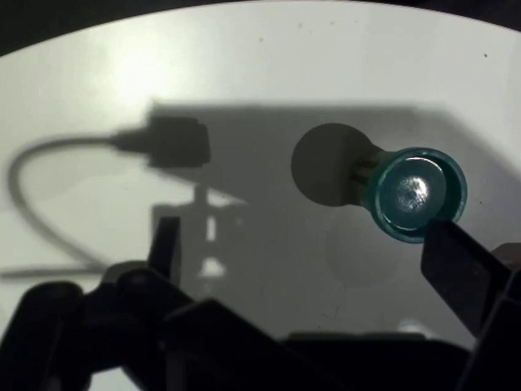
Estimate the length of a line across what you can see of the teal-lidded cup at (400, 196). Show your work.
Physical size ≈ 5.3 cm
Opposite edges: (366, 209), (463, 174)
Size in pixels = √((463 - 366)² + (209 - 174)²) = 103 px
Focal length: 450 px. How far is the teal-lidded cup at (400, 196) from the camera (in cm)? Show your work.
Distance from the camera = focal length × physical size / size in pixels = 450 × 5.3 / 103 = 23.2 cm
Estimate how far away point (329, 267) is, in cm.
29.7
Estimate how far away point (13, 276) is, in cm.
28.2
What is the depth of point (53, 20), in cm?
99.1
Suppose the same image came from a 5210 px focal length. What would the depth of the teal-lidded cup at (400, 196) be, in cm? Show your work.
Distance from the camera = focal length × physical size / size in pixels = 5210 × 5.3 / 103 = 268.1 cm
